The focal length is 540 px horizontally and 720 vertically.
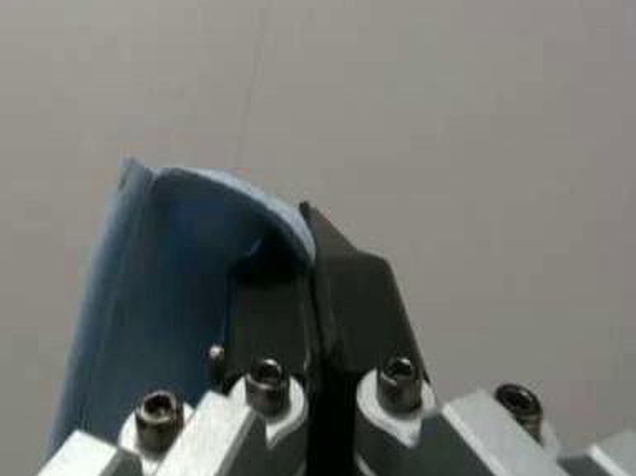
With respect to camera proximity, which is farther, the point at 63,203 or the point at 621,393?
the point at 63,203

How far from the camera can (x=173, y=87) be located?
784mm

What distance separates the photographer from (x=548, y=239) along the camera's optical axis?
62.1 centimetres

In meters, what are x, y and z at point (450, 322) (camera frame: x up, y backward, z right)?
(-0.072, -0.628, 0.146)

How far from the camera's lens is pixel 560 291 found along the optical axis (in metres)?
0.608

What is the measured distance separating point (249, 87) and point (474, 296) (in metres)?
0.363

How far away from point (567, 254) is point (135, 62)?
0.622 metres

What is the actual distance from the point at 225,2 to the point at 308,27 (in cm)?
13.8

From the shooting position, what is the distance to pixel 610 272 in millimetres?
600

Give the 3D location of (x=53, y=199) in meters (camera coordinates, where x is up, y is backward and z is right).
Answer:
(0.045, -0.793, -0.413)

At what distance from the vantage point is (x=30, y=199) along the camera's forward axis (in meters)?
0.804

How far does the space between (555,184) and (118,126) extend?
0.592m

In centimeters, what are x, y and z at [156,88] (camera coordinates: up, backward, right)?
(17.0, -79.0, -24.4)

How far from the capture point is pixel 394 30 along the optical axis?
721mm

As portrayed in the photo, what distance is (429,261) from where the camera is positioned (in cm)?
64.7

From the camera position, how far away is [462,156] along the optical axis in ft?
2.176

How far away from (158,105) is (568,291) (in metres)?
0.566

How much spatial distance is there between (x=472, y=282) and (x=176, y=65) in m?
0.477

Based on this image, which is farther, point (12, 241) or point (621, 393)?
point (12, 241)

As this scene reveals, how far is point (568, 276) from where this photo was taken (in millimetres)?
609
